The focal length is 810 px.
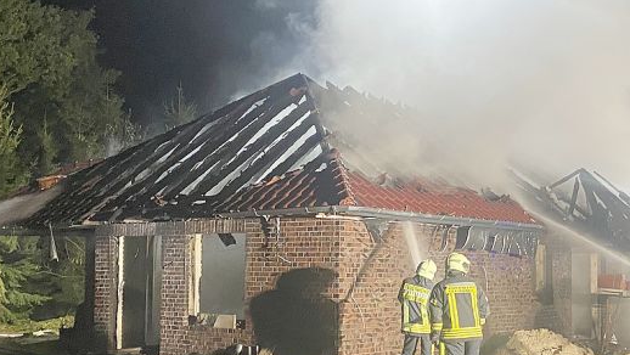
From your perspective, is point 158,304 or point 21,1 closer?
point 158,304

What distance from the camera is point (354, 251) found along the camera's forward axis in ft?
37.9

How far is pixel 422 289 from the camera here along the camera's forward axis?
9.76 meters

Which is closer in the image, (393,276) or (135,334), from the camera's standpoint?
(393,276)

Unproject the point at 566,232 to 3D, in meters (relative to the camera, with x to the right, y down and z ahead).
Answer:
(5.03, 1.11, 16.09)

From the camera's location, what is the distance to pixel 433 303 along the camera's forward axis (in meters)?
9.50

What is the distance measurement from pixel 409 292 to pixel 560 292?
26.6ft

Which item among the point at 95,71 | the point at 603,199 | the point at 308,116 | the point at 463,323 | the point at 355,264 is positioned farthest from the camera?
the point at 95,71

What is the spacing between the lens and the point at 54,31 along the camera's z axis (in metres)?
32.9

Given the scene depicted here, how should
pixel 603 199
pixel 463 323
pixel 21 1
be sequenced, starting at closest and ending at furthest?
pixel 463 323
pixel 603 199
pixel 21 1

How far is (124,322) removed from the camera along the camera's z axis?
14.7 metres

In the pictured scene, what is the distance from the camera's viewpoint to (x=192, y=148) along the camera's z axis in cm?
1485

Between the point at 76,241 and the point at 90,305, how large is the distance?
13.7 m

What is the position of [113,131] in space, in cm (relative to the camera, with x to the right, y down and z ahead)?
(-881, -200, 3559)

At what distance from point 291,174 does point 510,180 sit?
5985 mm

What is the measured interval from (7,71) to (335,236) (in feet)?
72.9

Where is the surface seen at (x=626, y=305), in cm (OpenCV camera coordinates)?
(688, 283, 1773)

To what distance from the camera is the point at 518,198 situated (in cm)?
1571

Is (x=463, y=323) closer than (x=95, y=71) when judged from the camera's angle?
Yes

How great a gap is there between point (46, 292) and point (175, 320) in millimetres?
13675

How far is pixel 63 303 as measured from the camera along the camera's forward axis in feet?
84.3

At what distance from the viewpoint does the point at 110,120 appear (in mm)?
34732

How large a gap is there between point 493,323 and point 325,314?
461 cm
